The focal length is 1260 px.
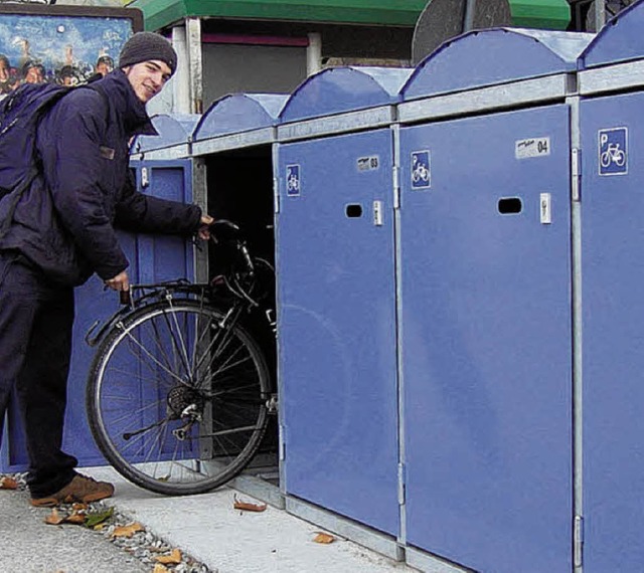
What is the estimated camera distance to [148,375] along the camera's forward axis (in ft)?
17.7

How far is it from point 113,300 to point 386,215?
1714mm

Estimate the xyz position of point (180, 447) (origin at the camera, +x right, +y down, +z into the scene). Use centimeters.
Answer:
(-62, 70, 548)

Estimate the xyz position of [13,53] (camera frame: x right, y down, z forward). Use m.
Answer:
(-1.78, -1.34, 7.25)

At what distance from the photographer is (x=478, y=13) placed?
190 inches

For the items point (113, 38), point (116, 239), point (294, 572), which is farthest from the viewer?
point (113, 38)

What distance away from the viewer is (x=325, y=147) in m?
4.47

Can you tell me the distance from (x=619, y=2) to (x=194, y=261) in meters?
6.97

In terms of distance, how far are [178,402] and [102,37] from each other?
2775 millimetres

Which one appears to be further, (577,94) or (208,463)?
(208,463)

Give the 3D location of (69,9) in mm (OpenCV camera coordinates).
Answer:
(-1428, -1570, 7125)

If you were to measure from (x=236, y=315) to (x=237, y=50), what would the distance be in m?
3.91

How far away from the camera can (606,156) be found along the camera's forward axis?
3.12m

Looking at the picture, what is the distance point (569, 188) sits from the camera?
3262mm

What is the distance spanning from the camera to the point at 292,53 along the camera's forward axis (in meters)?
8.95

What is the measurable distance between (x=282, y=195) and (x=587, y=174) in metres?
1.82

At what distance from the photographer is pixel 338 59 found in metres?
12.4

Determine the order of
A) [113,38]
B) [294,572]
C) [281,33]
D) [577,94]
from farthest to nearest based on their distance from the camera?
[281,33] > [113,38] > [294,572] > [577,94]

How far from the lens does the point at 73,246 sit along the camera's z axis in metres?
4.85

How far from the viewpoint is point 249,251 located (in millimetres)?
5691

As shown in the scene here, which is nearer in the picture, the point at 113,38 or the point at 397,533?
the point at 397,533

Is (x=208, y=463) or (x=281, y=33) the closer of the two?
(x=208, y=463)

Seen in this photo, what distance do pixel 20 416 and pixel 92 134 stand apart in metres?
1.32
